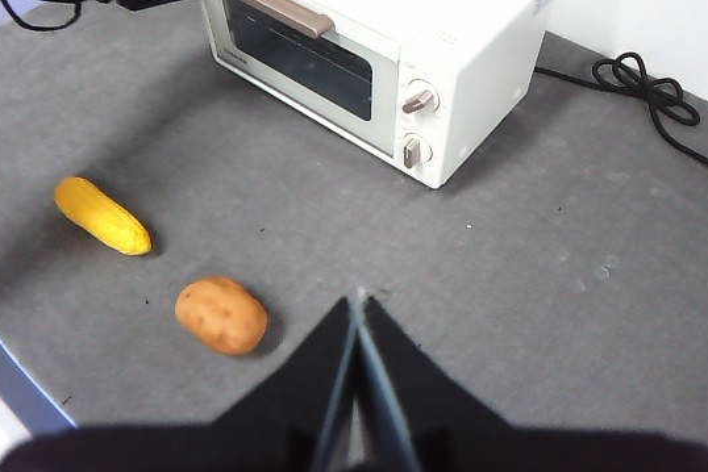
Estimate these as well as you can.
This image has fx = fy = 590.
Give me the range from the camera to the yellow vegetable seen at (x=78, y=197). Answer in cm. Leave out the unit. 64.7
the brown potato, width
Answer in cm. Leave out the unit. 6.0
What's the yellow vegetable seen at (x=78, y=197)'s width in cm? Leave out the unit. 4.1
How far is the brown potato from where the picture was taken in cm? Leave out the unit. 54.7
